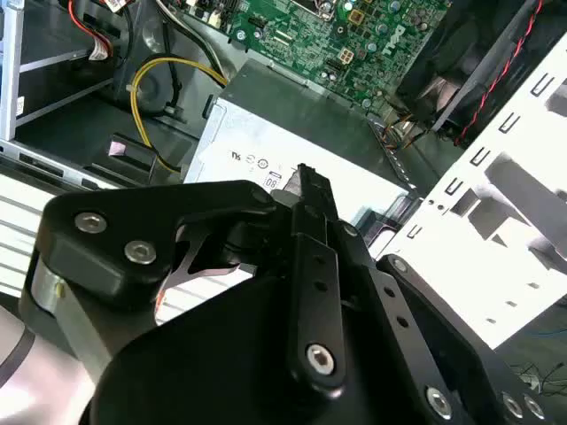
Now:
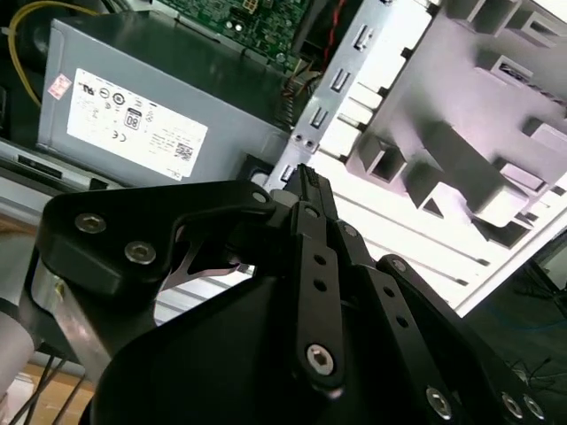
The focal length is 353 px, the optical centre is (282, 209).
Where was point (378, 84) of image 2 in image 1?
hidden
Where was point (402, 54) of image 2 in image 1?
hidden
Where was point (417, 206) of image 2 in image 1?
[485, 238]
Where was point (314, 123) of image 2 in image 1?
[447, 190]
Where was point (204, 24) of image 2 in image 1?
[297, 72]
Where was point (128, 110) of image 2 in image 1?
[269, 173]
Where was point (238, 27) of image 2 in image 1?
[332, 77]
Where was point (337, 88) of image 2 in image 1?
[476, 163]
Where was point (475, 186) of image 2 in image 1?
[563, 231]
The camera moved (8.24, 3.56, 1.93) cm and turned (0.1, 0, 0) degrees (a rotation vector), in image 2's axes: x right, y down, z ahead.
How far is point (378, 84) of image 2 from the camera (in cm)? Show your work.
In image 1: hidden, so can't triangulate
Depth by eye ≈ 34.1 cm
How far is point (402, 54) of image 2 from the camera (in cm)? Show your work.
In image 1: hidden, so can't triangulate
Depth by eye ≈ 32.6 cm
